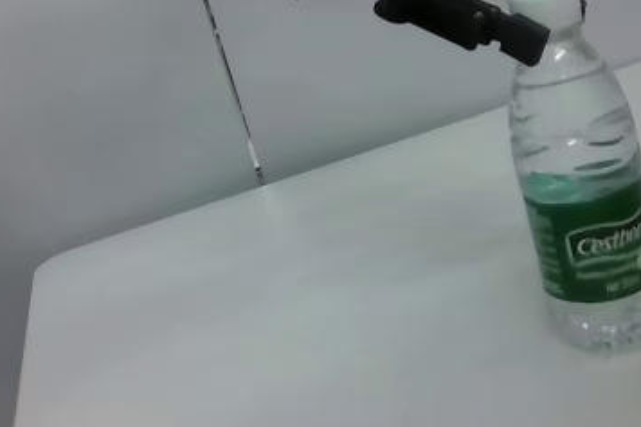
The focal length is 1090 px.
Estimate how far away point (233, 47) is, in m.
0.916
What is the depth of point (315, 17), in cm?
92.4
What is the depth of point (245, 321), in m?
0.693
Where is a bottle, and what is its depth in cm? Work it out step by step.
Location: (577, 152)
Edge pixels: (518, 179), (640, 153)
Apparent span = √((640 - 518)² + (179 - 153)²) = 125 px
Actual span ≈ 5.9 cm
Depth = focal length × actual span / apparent span = 1090 × 5.9 / 125 = 51.4 cm
